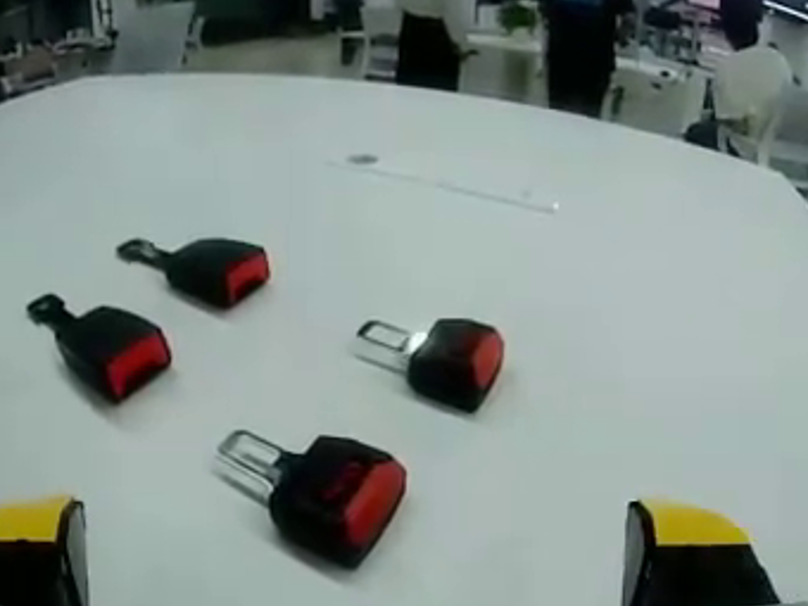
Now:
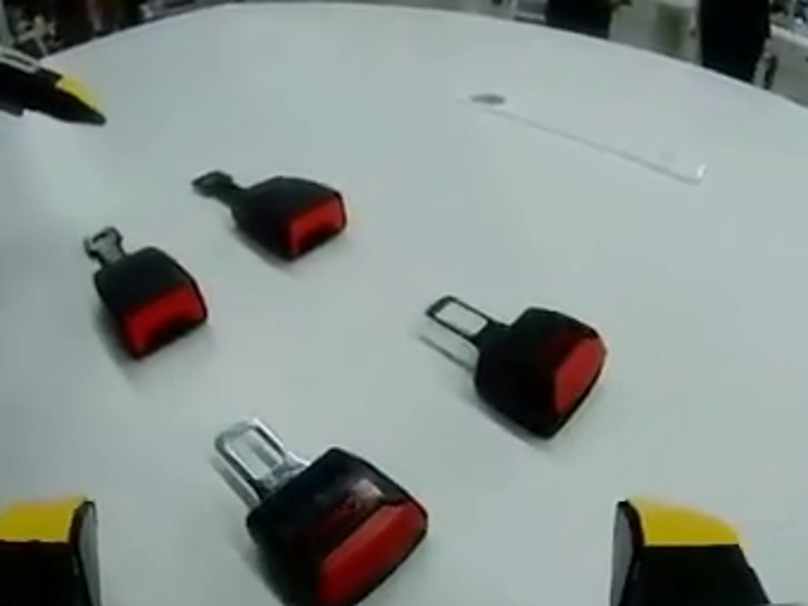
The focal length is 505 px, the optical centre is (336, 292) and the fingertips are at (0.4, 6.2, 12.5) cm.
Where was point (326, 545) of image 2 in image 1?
[341, 499]
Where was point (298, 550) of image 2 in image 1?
[316, 514]
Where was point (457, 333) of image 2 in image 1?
[385, 347]
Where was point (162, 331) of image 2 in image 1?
[136, 376]
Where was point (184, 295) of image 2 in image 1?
[152, 342]
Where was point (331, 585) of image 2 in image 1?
[354, 531]
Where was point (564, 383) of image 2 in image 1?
[480, 367]
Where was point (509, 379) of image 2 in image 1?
[436, 371]
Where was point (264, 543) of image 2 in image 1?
[285, 517]
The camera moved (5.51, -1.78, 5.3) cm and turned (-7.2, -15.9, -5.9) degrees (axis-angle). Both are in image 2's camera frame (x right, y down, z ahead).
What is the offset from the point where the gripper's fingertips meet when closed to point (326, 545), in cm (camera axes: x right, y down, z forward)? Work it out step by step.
Same point in image 1: (341, 499)
Lens distortion: significant, but it mostly cancels in the depth
Corrected for the turn = (341, 499) rotated by (7.2, 15.9, 5.9) degrees = (463, 441)
Parallax in x = 463 - 326 = 137 px
Pixels from centre = 463 - 336 = 127 px
Depth = (focal length · move right - pixels from centre · move ahead) / parallax = (505 · 5.51 - 127 · 5.3) / 137 = (2782.55 - 673.1) / 137 = 2109.45 / 137 = 15.4 cm
Right of the camera ≈ -0.3 cm
Down from the camera ≈ 8.5 cm
Offset = (right, down, depth) - fingertips = (-0.3, 8.5, 15.4) - (0.4, 6.2, 12.5) = (-0.7, 2.3, 2.9) cm
If I closed now, would that point be between the fingertips? no
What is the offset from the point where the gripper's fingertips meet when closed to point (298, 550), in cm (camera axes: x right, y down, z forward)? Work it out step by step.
Same point in image 1: (316, 514)
Lens distortion: significant, but it mostly cancels in the depth
Corrected for the turn = (316, 514) rotated by (7.2, 15.9, 5.9) degrees = (437, 450)
Parallax in x = 437 - 298 = 139 px
Pixels from centre = 437 - 336 = 101 px
Depth = (focal length · move right - pixels from centre · move ahead) / parallax = (505 · 5.51 - 101 · 5.3) / 139 = (2782.55 - 535.3) / 139 = 2247.25 / 139 = 16.2 cm
Right of the camera ≈ -1.3 cm
Down from the camera ≈ 9.2 cm
Offset = (right, down, depth) - fingertips = (-1.3, 9.2, 16.2) - (0.4, 6.2, 12.5) = (-1.7, 3.0, 3.7) cm
If I closed now, would that point be between the fingertips? no
